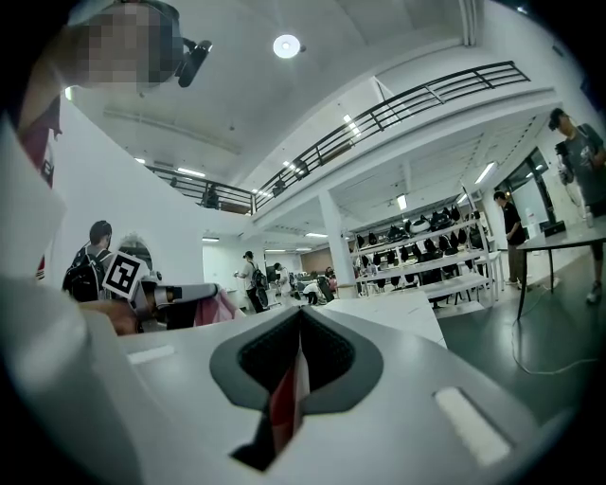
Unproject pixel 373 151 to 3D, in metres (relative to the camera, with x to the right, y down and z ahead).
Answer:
(1.088, -1.351, 1.896)

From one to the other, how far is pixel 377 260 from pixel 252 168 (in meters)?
5.456

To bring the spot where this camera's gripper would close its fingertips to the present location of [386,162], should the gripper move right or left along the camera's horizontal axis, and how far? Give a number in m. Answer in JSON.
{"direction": "right", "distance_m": 1.259}

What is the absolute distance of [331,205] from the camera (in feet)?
7.856

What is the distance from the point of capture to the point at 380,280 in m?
2.353

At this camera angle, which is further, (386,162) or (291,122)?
(291,122)

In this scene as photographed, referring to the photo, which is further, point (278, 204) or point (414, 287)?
point (278, 204)

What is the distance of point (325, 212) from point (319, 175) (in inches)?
27.28

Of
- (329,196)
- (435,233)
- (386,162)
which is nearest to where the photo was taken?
(435,233)

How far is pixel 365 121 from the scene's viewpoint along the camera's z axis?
2.124 metres

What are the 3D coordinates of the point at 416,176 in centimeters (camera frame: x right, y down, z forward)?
(255.9, -139.4, 261.1)

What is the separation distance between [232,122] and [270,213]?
124.54 inches

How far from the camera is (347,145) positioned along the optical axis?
252.6 centimetres

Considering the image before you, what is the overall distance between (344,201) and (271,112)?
3263 mm

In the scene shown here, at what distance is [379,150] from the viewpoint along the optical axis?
1838 millimetres

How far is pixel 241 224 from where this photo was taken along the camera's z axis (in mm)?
3851

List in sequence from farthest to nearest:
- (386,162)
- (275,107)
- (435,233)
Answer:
(275,107)
(386,162)
(435,233)

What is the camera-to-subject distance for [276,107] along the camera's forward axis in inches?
121.39

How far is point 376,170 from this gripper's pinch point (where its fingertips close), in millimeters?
2501

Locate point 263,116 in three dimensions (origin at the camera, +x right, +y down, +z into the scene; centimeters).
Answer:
(-114.9, -351.7, 330.8)

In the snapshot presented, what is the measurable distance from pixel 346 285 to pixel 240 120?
200.40 inches

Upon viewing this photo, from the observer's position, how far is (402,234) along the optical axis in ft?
5.958

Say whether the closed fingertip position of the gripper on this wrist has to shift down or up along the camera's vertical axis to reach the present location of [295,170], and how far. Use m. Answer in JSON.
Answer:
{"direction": "up", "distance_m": 1.783}

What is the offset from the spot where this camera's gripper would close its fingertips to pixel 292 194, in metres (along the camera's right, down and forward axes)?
(-0.234, -0.967, 2.830)

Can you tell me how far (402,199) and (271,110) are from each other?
4200 mm

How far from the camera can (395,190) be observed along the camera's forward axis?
316.0 centimetres

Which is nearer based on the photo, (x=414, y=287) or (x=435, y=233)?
(x=435, y=233)
